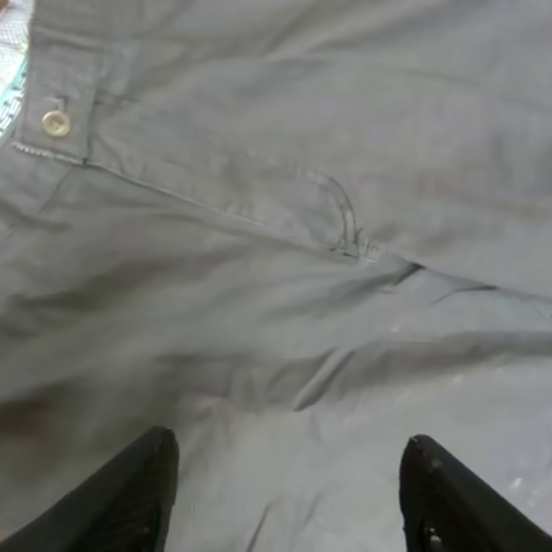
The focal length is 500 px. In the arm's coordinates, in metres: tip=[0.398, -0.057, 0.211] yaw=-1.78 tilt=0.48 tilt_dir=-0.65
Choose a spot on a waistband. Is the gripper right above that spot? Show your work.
Waistband: pixel (2, 154)
Going straight down, the gripper lands at: (215, 321)
Error right in the image: about -0.117 m
Error up in the image: about 0.095 m
Image right, in the arm's axes = (cos(yaw), sin(yaw)) = (cos(-1.78), sin(-1.78)) = (-0.208, -0.978)
Image up, in the arm's axes = (-sin(yaw), cos(yaw)) = (0.978, -0.208)
Move = error right * image right + error up * image up = -0.117 * (-0.208, -0.978) + 0.095 * (0.978, -0.208) = (0.117, 0.095) m
New position = tip + move = (0.398, -0.057) + (0.117, 0.095) = (0.515, 0.038) m
Length of the move = sqrt(0.117^2 + 0.095^2) = 0.151 m
Lined up (within 0.02 m)? 0.151 >= 0.02, so no
